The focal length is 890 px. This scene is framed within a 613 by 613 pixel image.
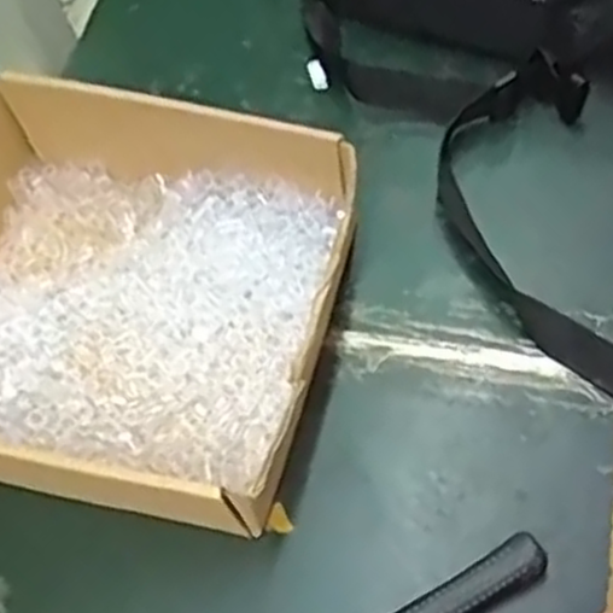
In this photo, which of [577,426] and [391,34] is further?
[391,34]

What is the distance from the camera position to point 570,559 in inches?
16.51

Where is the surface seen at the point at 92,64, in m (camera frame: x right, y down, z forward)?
(-0.130, -0.147, 0.616)

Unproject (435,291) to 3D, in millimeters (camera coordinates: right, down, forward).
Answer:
(73, -8, 509)

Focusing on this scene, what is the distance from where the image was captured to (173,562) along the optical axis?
448 millimetres

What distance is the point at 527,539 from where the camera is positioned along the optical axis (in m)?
0.41

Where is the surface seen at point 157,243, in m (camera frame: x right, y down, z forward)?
(-0.079, -0.032, 0.518)

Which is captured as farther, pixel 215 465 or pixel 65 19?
pixel 65 19

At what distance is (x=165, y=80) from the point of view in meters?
0.61

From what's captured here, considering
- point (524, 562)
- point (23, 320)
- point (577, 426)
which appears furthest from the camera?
point (23, 320)

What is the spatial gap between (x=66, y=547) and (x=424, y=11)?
37.7 cm

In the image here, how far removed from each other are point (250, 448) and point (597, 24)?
326 mm

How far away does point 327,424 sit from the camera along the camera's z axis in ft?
1.55

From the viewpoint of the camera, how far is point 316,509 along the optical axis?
45.0 cm

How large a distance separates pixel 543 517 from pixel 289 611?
0.445 ft

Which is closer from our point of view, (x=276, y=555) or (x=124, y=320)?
(x=276, y=555)

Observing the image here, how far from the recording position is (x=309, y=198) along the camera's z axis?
51.1 cm

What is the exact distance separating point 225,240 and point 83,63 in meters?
0.18

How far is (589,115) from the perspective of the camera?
54.9 centimetres

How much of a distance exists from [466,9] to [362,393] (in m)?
0.25

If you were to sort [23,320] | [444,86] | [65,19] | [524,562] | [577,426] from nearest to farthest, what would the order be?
[524,562]
[577,426]
[23,320]
[444,86]
[65,19]

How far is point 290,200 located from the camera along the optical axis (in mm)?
513

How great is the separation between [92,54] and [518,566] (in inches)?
16.54
